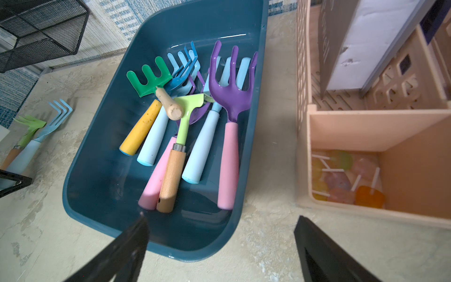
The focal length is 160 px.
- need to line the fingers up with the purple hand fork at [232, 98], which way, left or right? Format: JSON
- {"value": "right"}
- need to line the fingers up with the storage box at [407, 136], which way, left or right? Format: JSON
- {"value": "right"}
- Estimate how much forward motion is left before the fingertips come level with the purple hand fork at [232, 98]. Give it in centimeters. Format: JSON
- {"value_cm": 17.4}
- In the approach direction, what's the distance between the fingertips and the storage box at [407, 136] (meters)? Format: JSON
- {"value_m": 0.058}
